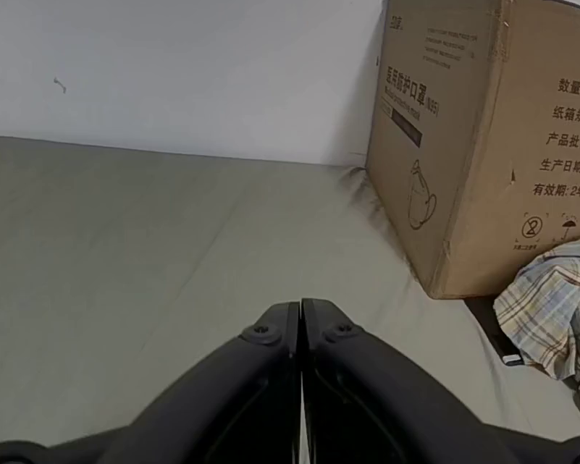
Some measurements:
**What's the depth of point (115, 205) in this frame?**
81.4 centimeters

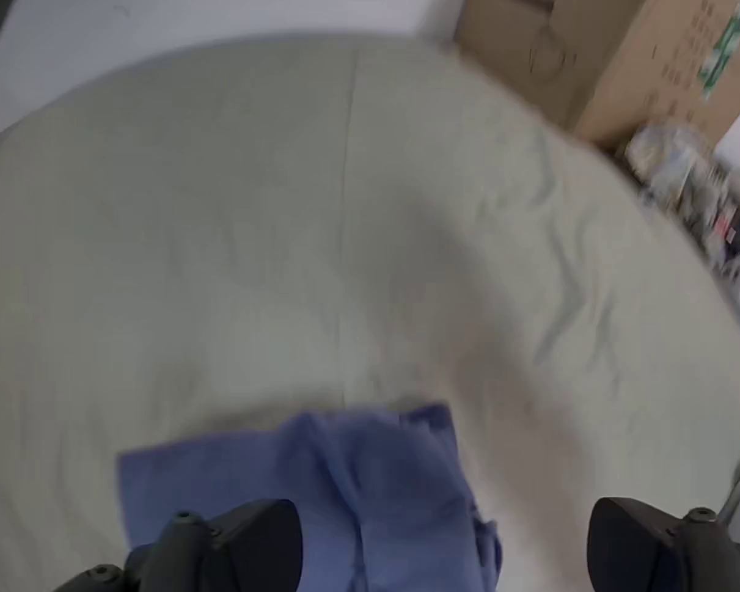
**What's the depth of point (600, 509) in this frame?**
7.6 centimeters

